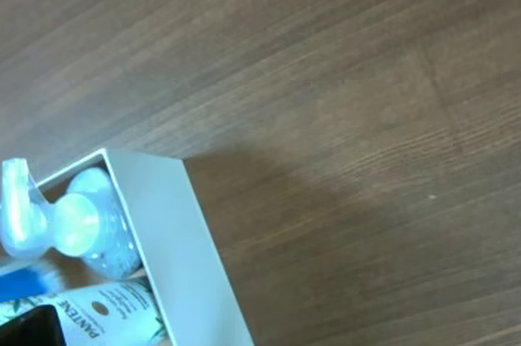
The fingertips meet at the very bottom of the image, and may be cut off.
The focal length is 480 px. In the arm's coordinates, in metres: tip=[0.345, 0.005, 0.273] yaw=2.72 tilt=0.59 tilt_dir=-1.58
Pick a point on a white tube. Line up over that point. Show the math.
White tube: at (111, 324)
Going straight down, the gripper lands at: (404, 241)
Error right in the image ≈ -0.180 m
Error up in the image ≈ -0.052 m
Image right, in the arm's axes = (cos(yaw), sin(yaw)) = (cos(2.72), sin(2.72)) = (-0.912, 0.409)
Image up, in the arm's axes = (-sin(yaw), cos(yaw)) = (-0.409, -0.912)
Move = error right × image right + error up × image up = -0.180 × (-0.912, 0.409) + (-0.052) × (-0.409, -0.912) = (0.185, -0.026) m
Target = tip + move = (0.345, 0.005) + (0.185, -0.026) = (0.530, -0.021) m
Distance to move = √(0.185² + (-0.026)²) = 0.187 m
Lined up before moving (within 0.02 m)? 0.187 ≥ 0.02, so no
